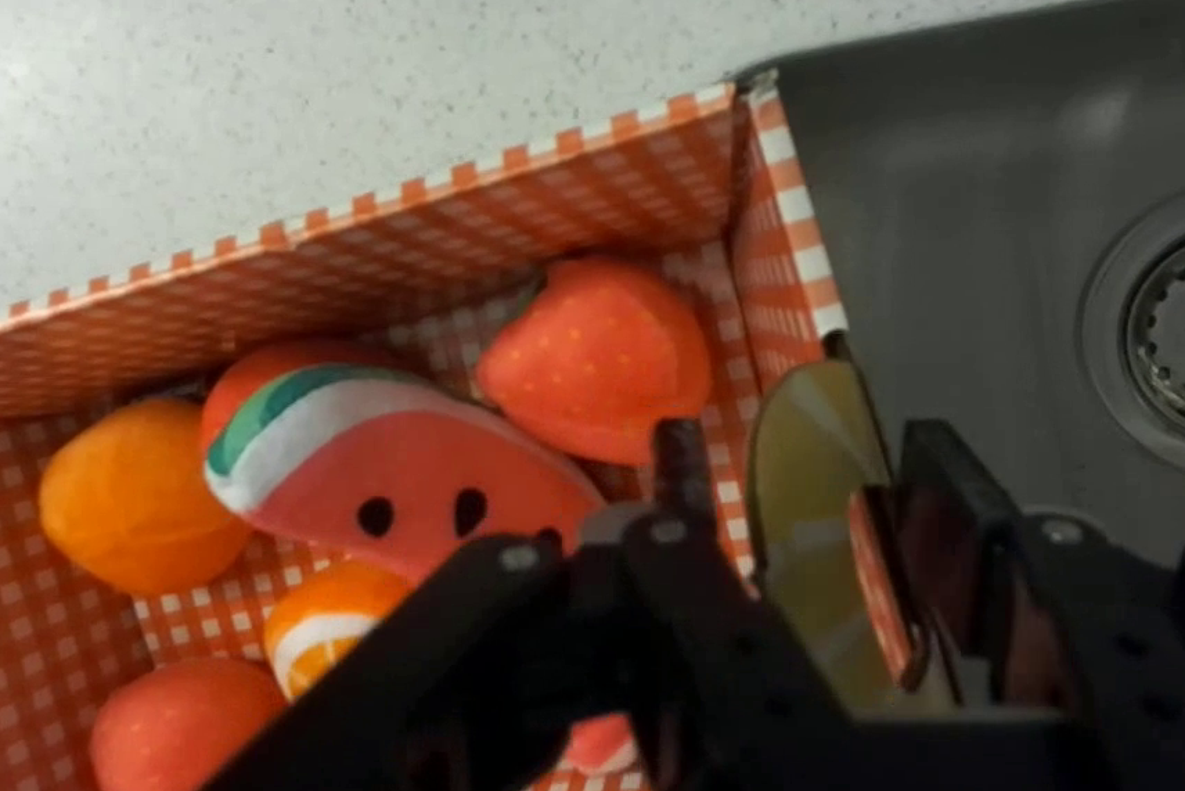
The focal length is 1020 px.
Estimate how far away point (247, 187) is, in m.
0.311
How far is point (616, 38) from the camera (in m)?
0.277
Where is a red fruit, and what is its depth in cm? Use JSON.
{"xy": [597, 363], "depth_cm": 22.7}
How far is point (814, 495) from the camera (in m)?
0.157
